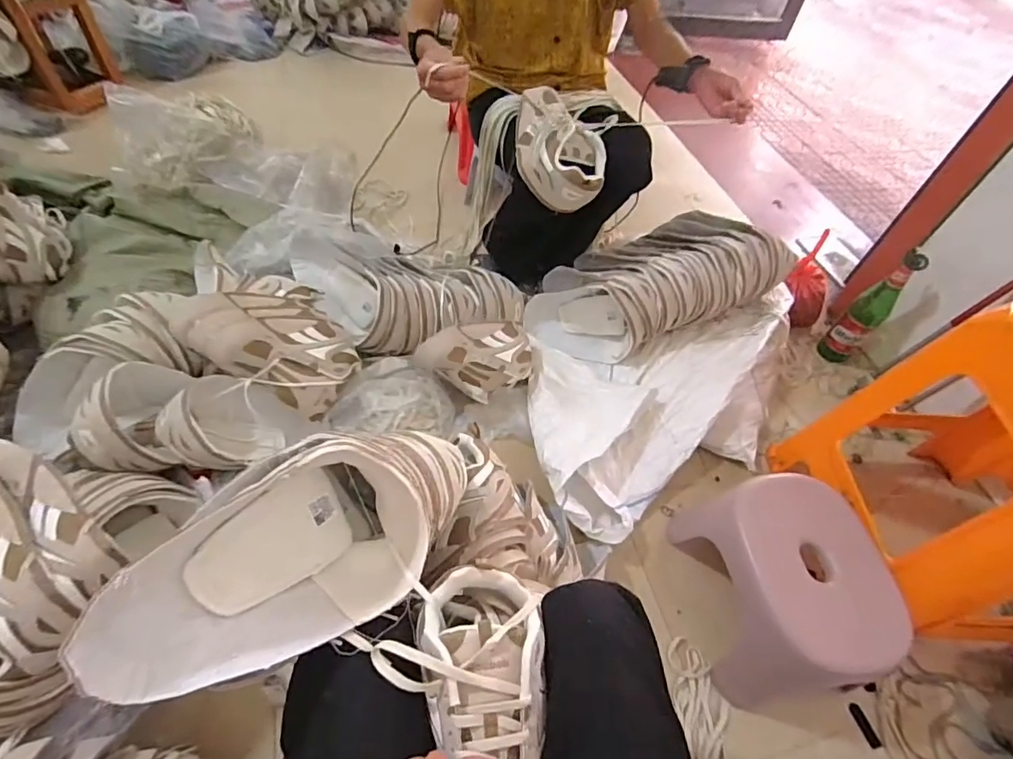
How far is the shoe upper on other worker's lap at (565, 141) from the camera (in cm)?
93.5
